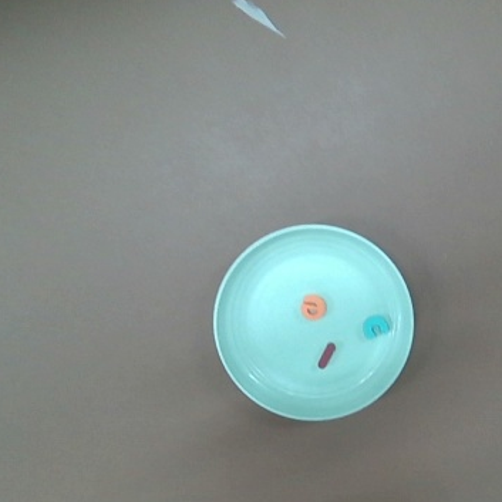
- To pick up the round pale mint-green plate near (272, 349), how wide is it across? Report lengths in m.
- The real width of the round pale mint-green plate near (272, 349) is roughly 0.198 m.
- In this picture, how far from the camera is the round pale mint-green plate near (272, 349)? Report lengths in m.
- Looking through the camera, the round pale mint-green plate near (272, 349) is about 0.572 m away.
